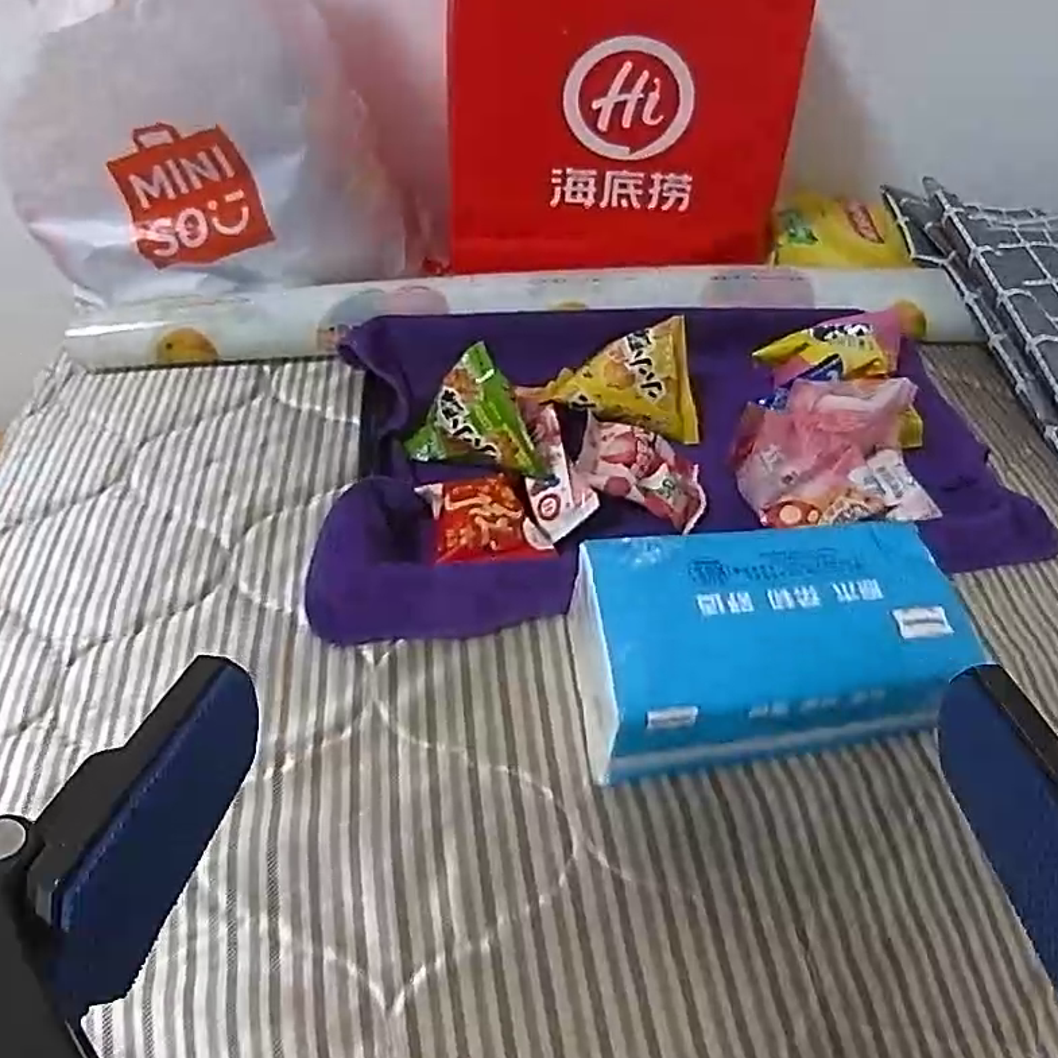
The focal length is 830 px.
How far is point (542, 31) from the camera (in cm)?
46.2
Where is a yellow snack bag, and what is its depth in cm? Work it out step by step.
Location: (638, 375)
Edge pixels: (536, 400), (687, 378)
Apparent size = √((687 − 536)² + (400 − 378)²) = 153 px
Real size ≈ 8.4 cm
Distance from the camera = focal length × real size ÷ apparent size = 830 × 8.4 ÷ 153 = 45.6 cm
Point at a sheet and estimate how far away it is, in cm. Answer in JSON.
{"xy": [458, 1002], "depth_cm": 23.1}
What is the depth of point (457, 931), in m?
0.25
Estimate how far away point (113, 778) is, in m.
0.07
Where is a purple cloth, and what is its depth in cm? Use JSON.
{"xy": [376, 582], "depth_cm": 33.4}
